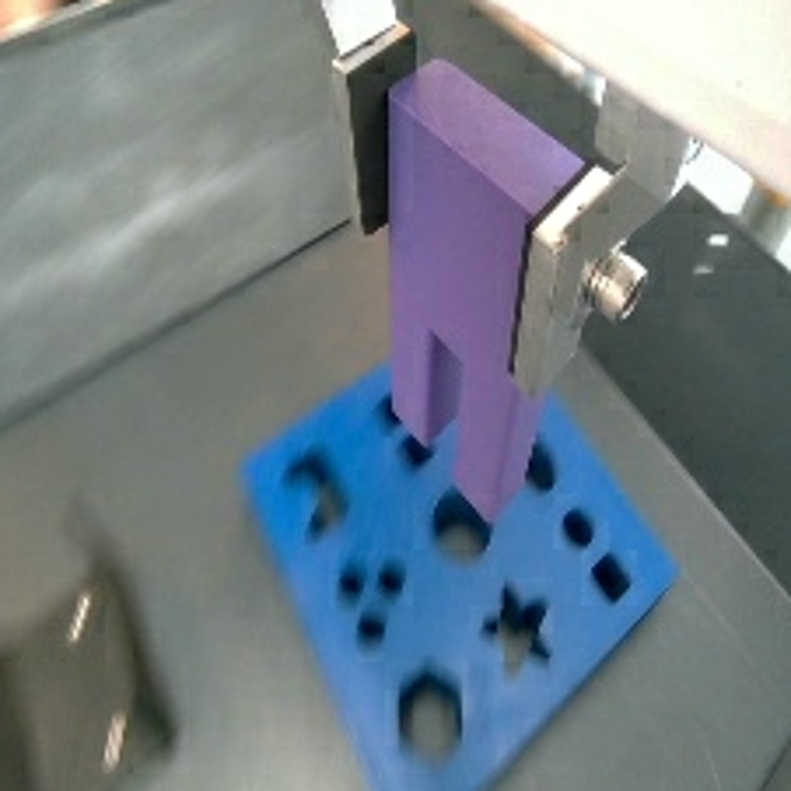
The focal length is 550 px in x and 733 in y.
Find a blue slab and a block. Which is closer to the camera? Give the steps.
Blue slab: pixel (362, 523), depth ~ 38.6 cm
Block: pixel (470, 173), depth ~ 12.3 cm
Comparison: 12.3 < 38.6
Closer to the camera: block
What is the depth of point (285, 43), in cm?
55.6
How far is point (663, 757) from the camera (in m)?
0.369
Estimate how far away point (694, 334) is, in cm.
43.5
